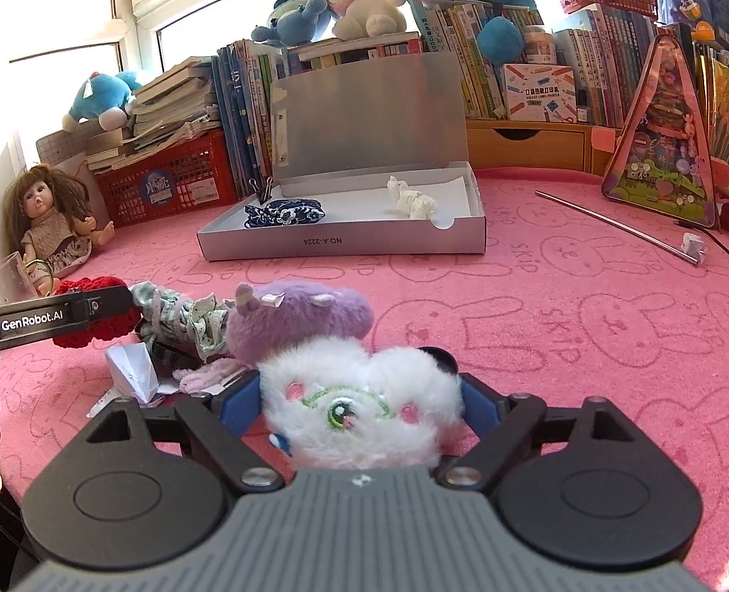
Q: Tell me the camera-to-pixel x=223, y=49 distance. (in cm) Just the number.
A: 45.5
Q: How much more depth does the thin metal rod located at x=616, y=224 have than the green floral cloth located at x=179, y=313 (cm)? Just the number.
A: 10.9
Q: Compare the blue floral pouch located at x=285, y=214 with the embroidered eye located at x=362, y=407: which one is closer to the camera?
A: embroidered eye
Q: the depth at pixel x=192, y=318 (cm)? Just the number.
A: 19.4
